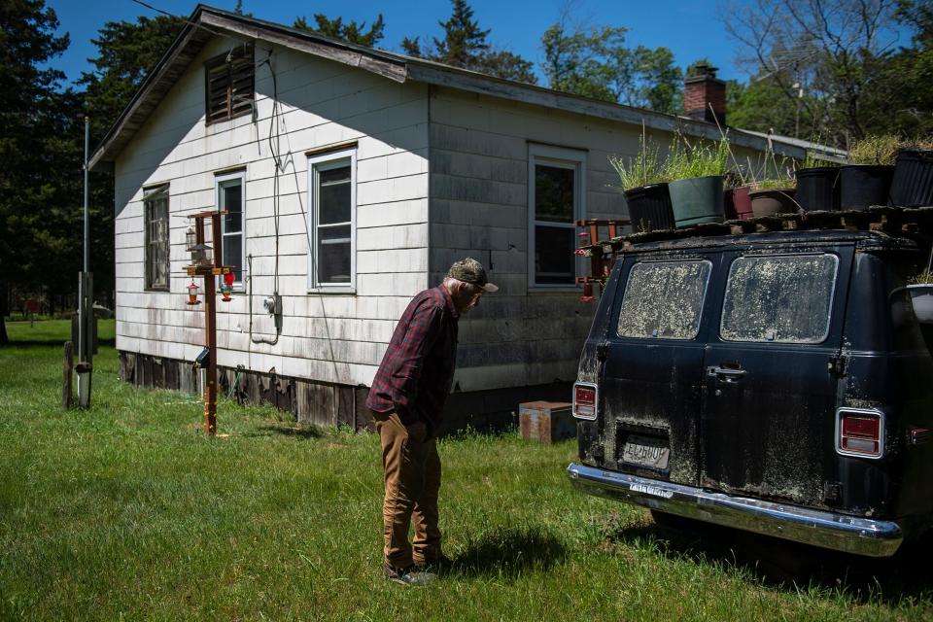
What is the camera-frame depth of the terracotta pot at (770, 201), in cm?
552.0
